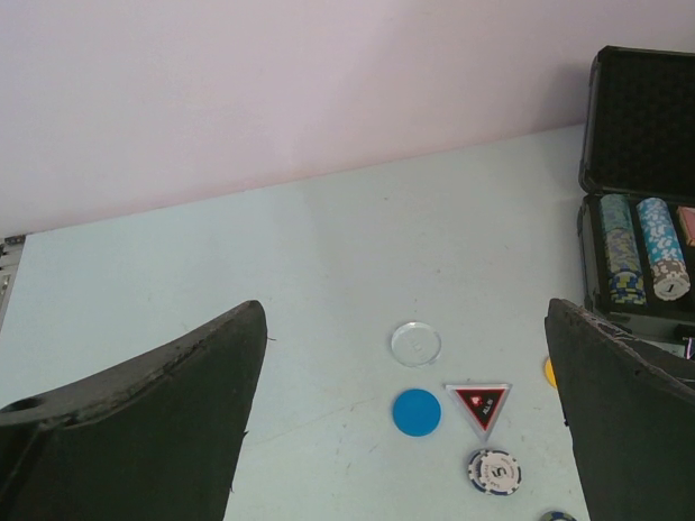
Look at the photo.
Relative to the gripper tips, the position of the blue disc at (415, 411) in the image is lower.
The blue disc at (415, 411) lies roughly 14.9 in from the fingertips.
